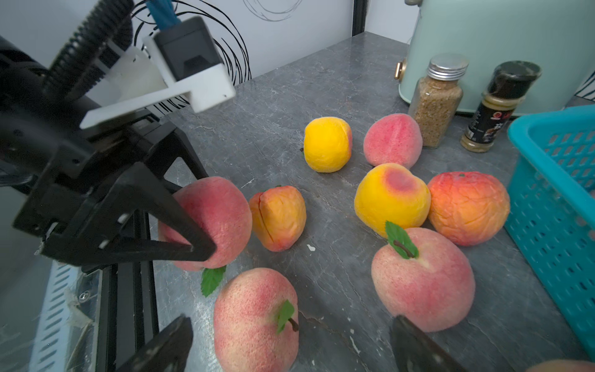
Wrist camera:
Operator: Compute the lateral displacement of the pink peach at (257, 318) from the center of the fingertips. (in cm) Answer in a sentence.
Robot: The side-to-side move that centers the gripper on the pink peach at (257, 318) is 2.6 cm to the left.
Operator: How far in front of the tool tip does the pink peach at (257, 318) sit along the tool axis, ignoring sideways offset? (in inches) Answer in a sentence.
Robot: In the pointing direction, the distance still to close between the jaws and the pink peach at (257, 318) is 1.4 in.
